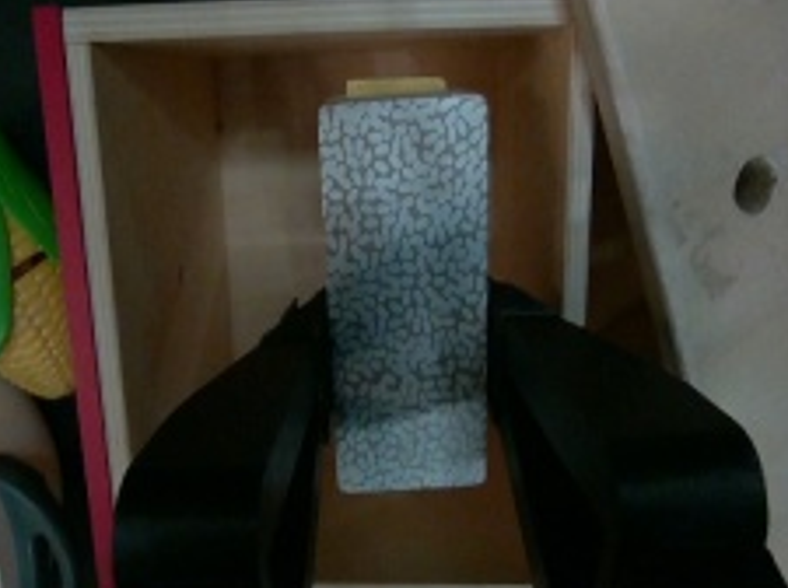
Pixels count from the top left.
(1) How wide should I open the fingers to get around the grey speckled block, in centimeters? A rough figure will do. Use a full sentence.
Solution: To grasp the grey speckled block, the gripper must open about 3 centimeters.
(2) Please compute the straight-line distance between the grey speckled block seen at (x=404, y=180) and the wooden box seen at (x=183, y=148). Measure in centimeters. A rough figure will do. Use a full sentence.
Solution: In the real scene, the grey speckled block seen at (x=404, y=180) and the wooden box seen at (x=183, y=148) are separated by 9 centimeters, point to point.
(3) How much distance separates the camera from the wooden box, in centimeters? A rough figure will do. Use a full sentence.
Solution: Measured from the camera, the wooden box is 18 centimeters away.
